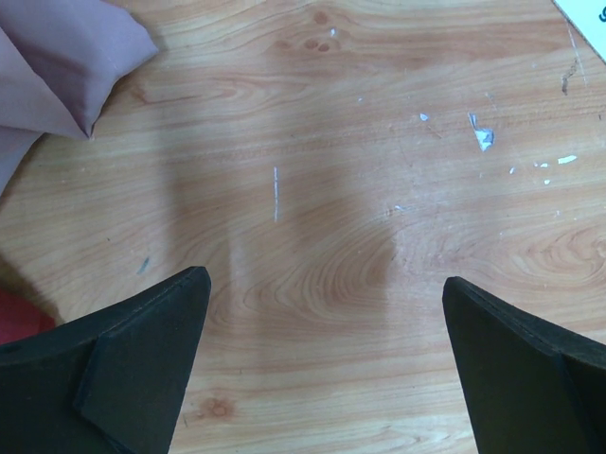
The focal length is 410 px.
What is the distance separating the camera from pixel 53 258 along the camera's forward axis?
17.7 cm

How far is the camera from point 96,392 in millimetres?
81

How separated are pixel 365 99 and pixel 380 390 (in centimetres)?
13.6

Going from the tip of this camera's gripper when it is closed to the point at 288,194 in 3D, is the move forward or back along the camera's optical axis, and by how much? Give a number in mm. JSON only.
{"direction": "forward", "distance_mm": 28}

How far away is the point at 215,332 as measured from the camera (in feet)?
0.61

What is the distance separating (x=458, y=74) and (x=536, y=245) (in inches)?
3.44

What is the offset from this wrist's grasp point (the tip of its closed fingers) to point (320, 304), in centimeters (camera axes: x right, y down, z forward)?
(0.0, 1.5, 3.8)

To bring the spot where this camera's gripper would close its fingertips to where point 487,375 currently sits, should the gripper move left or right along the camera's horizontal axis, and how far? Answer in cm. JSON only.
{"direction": "right", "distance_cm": 4.1}

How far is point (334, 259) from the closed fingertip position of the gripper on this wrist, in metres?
0.04

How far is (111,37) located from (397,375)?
7.31 inches

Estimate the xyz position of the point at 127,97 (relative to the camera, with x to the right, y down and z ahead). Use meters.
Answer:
(-0.070, -0.052, 0.167)

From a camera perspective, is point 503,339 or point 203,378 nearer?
point 503,339

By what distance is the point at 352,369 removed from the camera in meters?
0.19

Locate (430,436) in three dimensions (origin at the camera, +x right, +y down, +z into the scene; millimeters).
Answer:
(65, 106, 202)

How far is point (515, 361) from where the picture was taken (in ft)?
0.29

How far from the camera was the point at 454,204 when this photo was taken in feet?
0.59

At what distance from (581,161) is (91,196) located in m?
0.22

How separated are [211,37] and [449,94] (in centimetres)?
10.1

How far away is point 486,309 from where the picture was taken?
0.11 meters

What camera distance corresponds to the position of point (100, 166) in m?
0.17

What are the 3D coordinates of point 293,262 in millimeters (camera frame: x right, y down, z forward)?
(-4, 16, 183)

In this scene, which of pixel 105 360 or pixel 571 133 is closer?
pixel 105 360

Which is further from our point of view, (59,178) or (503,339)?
(59,178)

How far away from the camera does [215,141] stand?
0.563ft

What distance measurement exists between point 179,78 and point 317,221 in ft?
0.27
